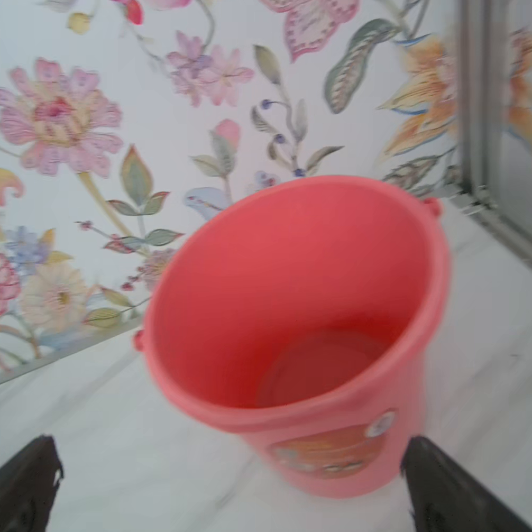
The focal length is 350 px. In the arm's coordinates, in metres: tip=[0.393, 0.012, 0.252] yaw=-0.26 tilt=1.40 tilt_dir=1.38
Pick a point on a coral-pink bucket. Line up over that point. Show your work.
Coral-pink bucket: at (299, 301)
Where the gripper would land: below the picture
Error right in the picture ≈ 0.008 m
Error up in the picture ≈ 0.232 m
Picture right, in the arm's axes = (cos(yaw), sin(yaw)) = (cos(-0.26), sin(-0.26)) = (0.966, -0.257)
Picture up, in the arm's axes = (-sin(yaw), cos(yaw)) = (0.257, 0.966)
Move = error right × picture right + error up × picture up = 0.008 × (0.966, -0.257) + 0.232 × (0.257, 0.966) = (0.067, 0.222) m
Goal = tip + move = (0.393, 0.012) + (0.067, 0.222) = (0.460, 0.234) m
Length of the move = √(0.067² + 0.222²) = 0.232 m
Already lined up (within 0.02 m)? 0.232 ≥ 0.02, so no
